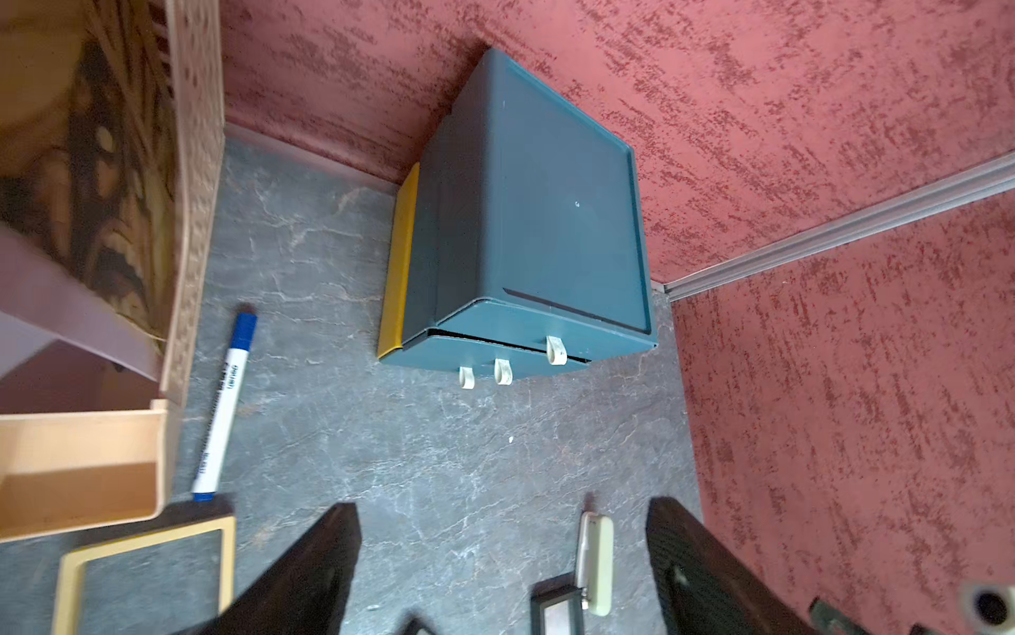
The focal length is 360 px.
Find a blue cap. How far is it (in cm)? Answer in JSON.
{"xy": [245, 318], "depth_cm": 32.2}
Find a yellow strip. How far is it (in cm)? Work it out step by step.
Location: (393, 314)
Edges: (389, 353), (410, 170)
Span in pixels = √((410 − 389)² + (353 − 170)²) = 184 px
Actual span ≈ 19.9 cm
Distance = focal length × actual span / span in pixels = 360 × 19.9 / 184 = 38.9 cm
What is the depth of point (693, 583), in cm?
7.4
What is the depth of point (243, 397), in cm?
31.9
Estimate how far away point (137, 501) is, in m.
0.25
